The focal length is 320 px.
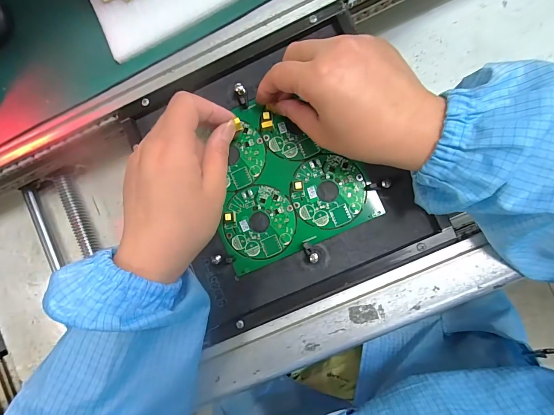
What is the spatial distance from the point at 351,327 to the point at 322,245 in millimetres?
75

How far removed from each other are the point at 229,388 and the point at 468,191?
0.248 meters

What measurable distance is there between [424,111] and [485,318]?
1.046 ft

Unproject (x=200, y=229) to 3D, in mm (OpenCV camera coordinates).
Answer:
(-56, 17, 234)

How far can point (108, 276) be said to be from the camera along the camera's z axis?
8.35 inches

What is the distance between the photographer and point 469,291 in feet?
0.871

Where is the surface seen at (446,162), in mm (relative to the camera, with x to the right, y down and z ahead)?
(110, -29, 205)

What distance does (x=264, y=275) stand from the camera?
29.1cm

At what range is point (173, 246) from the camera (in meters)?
0.221

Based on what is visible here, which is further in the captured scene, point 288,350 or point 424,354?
point 424,354

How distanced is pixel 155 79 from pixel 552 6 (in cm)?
46.4

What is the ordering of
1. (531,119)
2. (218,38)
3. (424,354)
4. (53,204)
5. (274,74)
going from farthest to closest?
(53,204) → (424,354) → (218,38) → (274,74) → (531,119)

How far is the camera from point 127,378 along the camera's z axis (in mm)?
232

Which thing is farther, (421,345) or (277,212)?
(421,345)

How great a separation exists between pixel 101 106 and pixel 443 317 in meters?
0.457

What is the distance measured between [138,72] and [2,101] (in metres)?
0.148

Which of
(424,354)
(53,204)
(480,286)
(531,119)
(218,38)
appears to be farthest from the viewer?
(53,204)

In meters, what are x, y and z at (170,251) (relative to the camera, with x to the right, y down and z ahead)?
(-0.074, 0.031, 0.221)

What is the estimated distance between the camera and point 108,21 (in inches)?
11.74

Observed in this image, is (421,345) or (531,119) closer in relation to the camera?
(531,119)

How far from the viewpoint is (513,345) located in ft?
1.319

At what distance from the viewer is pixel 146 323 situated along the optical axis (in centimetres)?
19.9

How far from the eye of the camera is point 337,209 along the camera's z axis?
0.286 metres
